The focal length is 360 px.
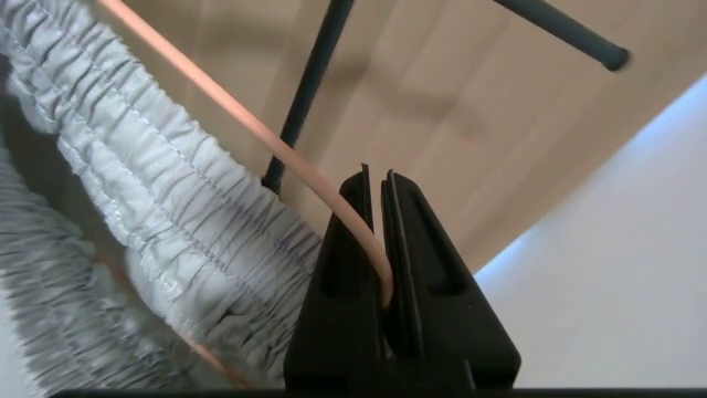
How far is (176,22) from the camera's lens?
52.7 cm

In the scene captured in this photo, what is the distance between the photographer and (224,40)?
553 mm

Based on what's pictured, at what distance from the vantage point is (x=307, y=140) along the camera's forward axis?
2.426 ft

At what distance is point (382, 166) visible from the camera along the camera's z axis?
81.5cm
